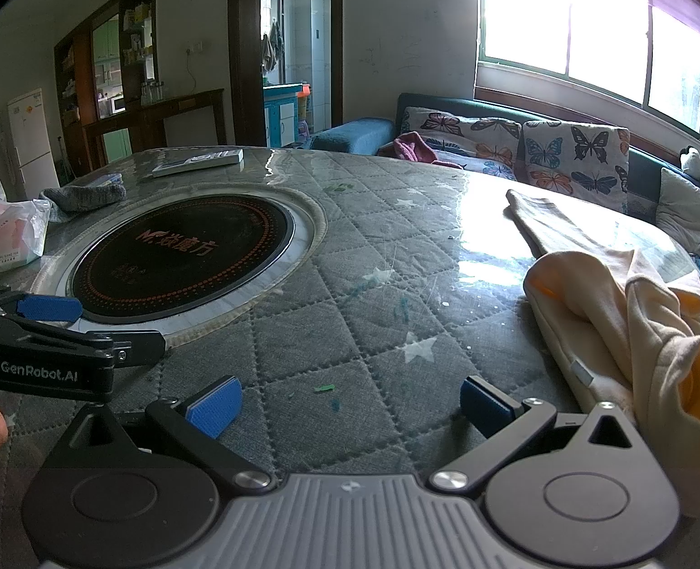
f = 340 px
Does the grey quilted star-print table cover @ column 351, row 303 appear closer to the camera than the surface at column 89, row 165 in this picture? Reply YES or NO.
YES

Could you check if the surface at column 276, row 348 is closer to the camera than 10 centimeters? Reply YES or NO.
NO

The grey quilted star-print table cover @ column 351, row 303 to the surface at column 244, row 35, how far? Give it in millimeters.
Roughly 2352 millimeters

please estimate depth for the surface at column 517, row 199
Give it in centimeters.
Roughly 33.9 centimeters

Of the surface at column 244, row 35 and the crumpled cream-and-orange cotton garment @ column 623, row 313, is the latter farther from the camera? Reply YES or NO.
NO

